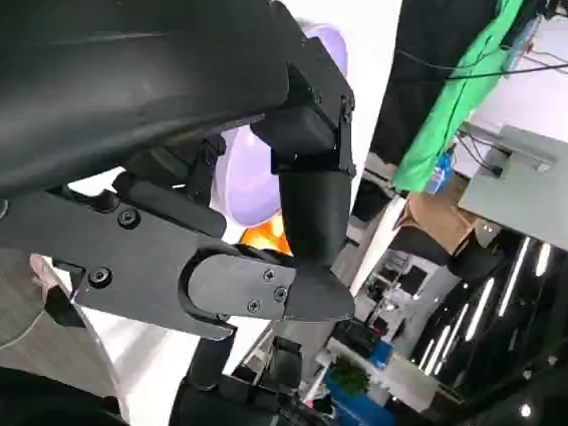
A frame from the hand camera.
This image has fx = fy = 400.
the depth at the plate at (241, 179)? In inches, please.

The depth is 15.1 in.

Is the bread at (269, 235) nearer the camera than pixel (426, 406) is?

yes

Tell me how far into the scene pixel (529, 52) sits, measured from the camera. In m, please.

It's about 1.817 m away.

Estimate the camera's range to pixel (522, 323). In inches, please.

That's 188.1 in.

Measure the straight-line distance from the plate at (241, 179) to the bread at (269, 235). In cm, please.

It's about 9.1 cm.

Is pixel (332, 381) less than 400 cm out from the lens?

no

